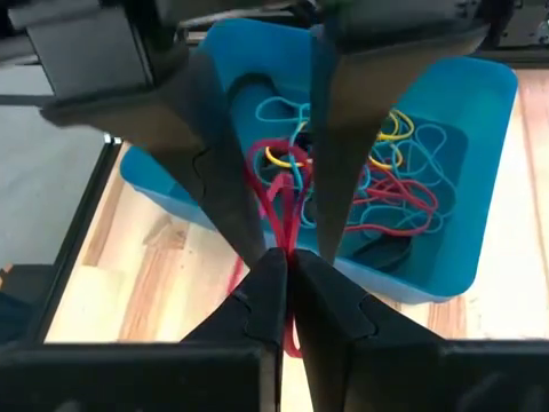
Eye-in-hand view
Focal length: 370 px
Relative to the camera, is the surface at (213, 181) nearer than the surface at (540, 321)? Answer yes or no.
yes
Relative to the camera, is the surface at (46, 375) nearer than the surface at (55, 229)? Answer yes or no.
yes
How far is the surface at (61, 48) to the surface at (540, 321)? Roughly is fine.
approx. 12 inches
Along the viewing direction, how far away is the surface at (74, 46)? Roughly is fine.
approx. 3 inches
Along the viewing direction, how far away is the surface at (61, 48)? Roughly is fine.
approx. 3 inches
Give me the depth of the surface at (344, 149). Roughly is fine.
approx. 4 inches
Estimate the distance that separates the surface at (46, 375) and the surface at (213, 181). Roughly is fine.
approx. 3 inches
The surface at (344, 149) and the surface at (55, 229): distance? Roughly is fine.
approx. 57 inches
